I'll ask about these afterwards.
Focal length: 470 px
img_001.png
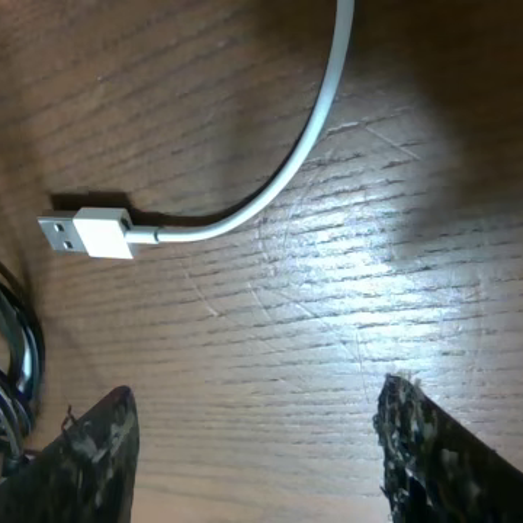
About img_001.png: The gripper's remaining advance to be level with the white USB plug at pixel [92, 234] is 5 centimeters.
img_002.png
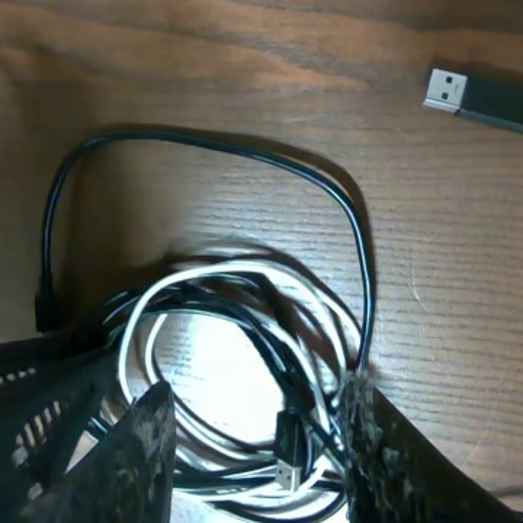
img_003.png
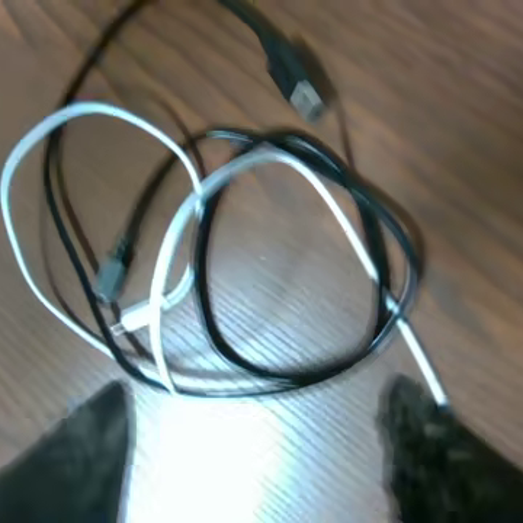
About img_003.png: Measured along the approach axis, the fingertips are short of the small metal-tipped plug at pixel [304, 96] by 14 centimeters.
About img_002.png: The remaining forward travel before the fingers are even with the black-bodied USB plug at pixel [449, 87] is 11 centimeters.
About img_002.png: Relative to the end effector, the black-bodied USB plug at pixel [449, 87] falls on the right.
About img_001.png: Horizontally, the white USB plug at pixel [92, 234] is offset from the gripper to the left.
